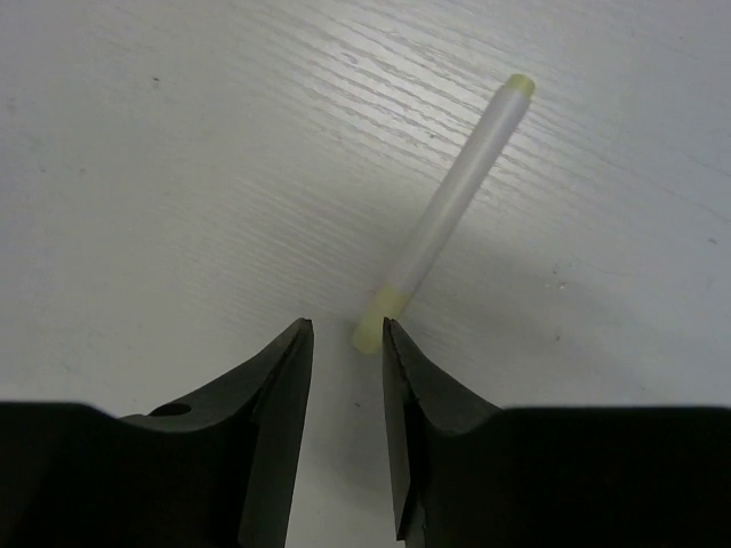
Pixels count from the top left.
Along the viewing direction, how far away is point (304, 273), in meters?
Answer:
0.194 m.
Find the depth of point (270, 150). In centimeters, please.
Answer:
The camera is 18.6 cm from point (270, 150).
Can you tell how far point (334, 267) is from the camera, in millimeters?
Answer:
I'd say 192 mm.
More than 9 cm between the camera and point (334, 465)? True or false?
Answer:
True
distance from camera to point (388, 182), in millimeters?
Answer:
182 mm or so.
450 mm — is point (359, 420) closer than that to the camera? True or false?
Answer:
True
